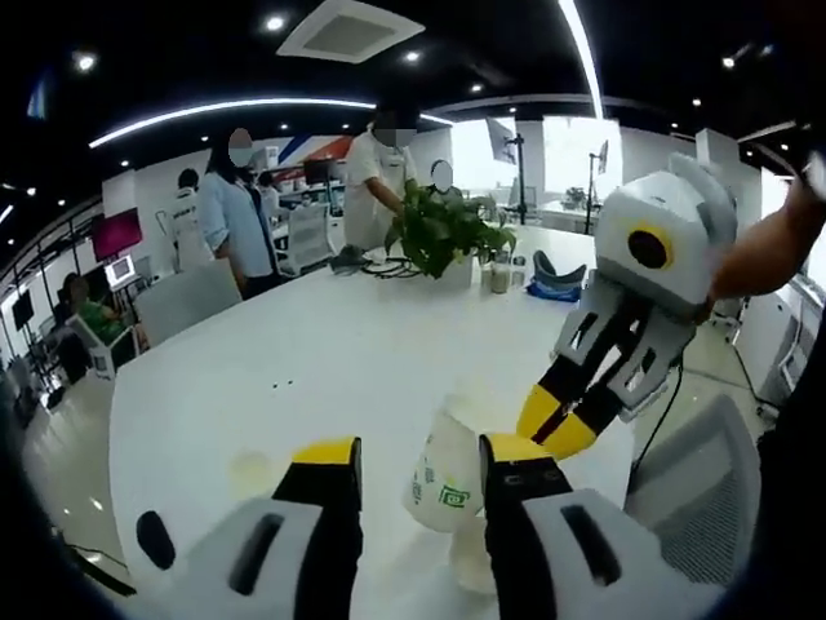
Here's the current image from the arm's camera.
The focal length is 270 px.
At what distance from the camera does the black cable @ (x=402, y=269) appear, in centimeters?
106.1 cm.
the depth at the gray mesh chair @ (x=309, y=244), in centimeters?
223.0 cm.
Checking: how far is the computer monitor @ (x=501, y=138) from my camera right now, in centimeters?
178.1 cm.
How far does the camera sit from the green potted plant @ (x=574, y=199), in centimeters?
341.9 cm.
